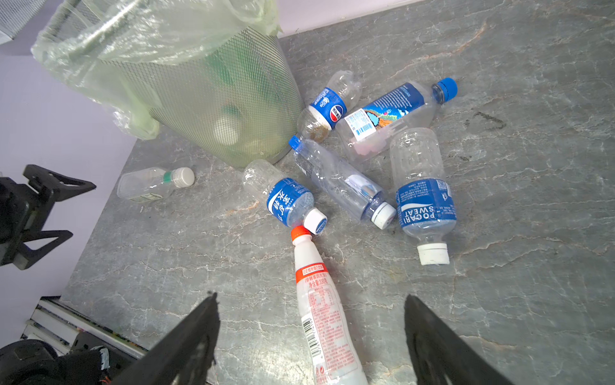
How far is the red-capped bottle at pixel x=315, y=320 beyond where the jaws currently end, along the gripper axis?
Approx. 9.6 cm.
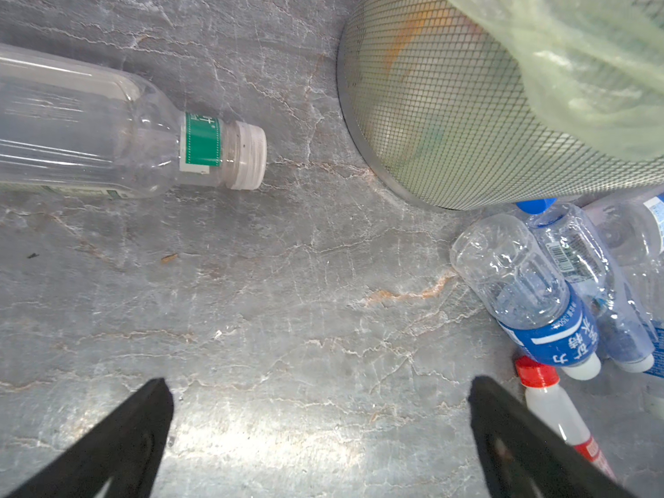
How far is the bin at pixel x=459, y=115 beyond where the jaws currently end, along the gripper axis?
Approx. 11.6 cm.
